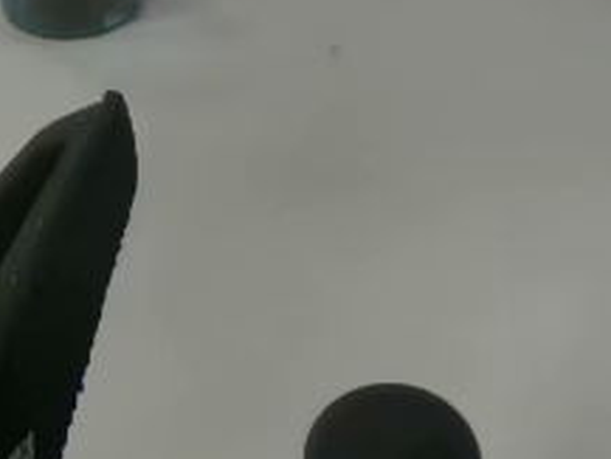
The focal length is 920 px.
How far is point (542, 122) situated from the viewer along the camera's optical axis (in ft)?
1.390

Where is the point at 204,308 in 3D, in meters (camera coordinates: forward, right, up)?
(0.346, -0.036, -0.029)

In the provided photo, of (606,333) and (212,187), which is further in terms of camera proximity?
(212,187)

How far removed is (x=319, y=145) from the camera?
1.342ft

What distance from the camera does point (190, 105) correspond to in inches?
16.78

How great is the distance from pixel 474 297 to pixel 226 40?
19.5cm

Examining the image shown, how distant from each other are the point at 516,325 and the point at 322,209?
9.4 centimetres

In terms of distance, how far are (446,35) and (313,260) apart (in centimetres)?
17.1

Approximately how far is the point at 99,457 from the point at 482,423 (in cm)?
12.7

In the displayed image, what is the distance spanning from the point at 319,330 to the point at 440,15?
0.219 metres

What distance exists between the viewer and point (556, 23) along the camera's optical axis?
481 millimetres

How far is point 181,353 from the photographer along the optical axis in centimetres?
33.2

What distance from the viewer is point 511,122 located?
0.423 m

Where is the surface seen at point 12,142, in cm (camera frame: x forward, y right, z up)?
(40.7, -12.5, 3.8)

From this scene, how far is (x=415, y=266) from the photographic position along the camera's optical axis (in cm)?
36.1

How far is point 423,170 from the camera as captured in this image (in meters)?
0.399

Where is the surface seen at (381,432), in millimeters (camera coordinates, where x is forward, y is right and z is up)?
(310, 26, -68)

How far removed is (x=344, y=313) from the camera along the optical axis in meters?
0.344

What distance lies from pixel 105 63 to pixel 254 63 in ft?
0.233
